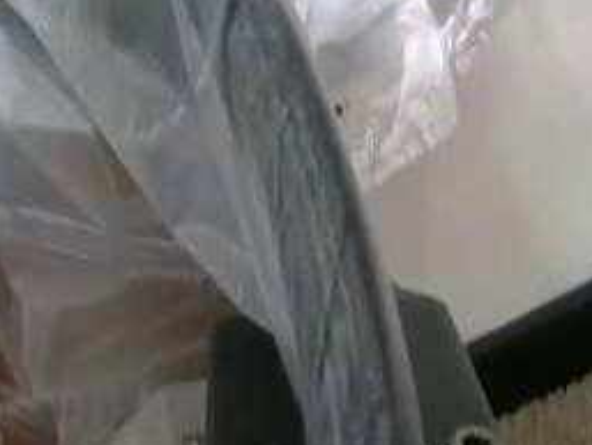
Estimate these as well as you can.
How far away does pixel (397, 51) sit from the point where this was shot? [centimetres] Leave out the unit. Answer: 34.8
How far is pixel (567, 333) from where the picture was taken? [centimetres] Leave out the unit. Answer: 45.9
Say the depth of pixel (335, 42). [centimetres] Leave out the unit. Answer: 34.5
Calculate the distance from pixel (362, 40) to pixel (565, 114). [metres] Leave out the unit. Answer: 0.129
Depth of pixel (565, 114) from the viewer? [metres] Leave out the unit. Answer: 0.408
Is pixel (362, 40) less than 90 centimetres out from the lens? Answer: Yes
